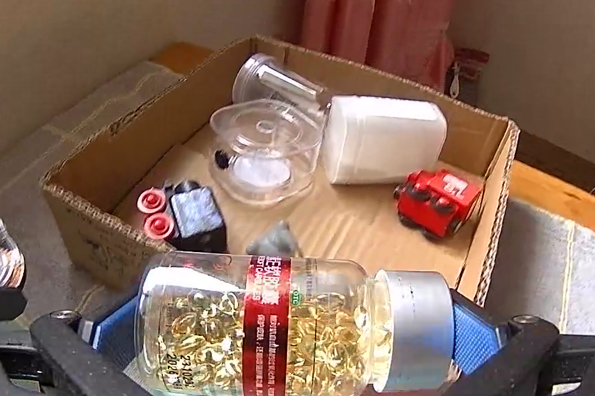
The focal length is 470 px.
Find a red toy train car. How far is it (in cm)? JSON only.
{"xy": [436, 203], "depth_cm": 31.6}
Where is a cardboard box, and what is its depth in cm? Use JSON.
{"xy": [161, 141], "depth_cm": 34.9}
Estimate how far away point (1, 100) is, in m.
0.355
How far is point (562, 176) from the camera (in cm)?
125.0
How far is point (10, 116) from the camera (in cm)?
37.2
